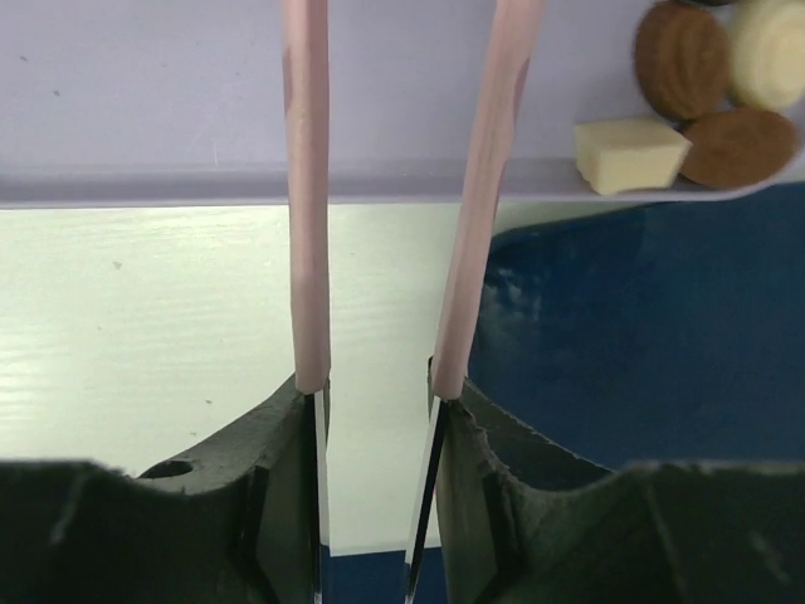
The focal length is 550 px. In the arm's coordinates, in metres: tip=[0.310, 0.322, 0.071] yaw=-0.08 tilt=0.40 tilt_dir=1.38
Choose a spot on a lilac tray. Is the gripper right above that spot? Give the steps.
Lilac tray: pixel (58, 103)
Spot straight below the gripper: (371, 267)
Error right in the image ~ -0.102 m
Error up in the image ~ 0.060 m
Image right, in the arm's axes = (cos(yaw), sin(yaw)) = (cos(-0.08), sin(-0.08)) = (0.997, -0.080)
Image up, in the arm's axes = (-sin(yaw), cos(yaw)) = (0.080, 0.997)
Move = error right * image right + error up * image up = -0.102 * (0.997, -0.080) + 0.060 * (0.080, 0.997) = (-0.097, 0.068) m
New position = tip + move = (0.310, 0.322) + (-0.097, 0.068) = (0.213, 0.390) m
Length of the move = sqrt((-0.097)**2 + 0.068**2) = 0.118 m
Lined up (within 0.02 m)? 0.118 >= 0.02, so no
